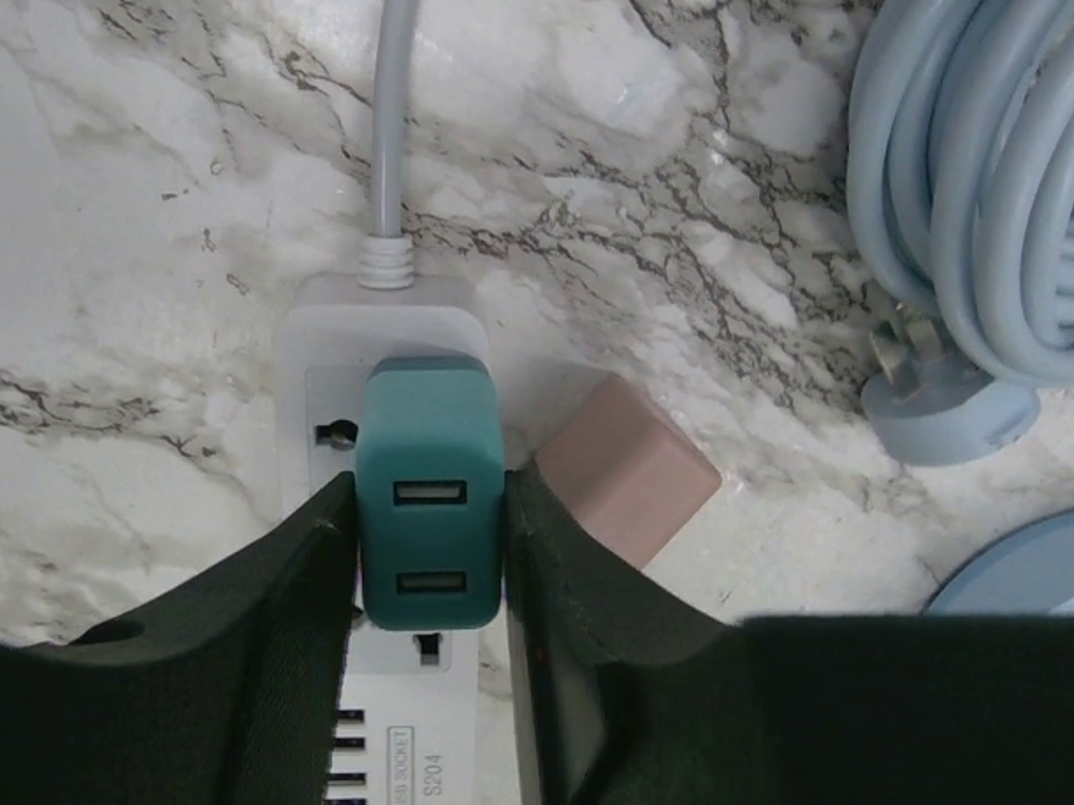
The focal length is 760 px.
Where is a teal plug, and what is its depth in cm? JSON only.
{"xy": [428, 457], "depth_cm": 13.0}
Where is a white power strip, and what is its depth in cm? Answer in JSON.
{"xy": [408, 700], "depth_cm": 20.2}
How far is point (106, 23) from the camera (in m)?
0.171
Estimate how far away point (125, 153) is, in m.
0.181
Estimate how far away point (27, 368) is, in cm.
19.8
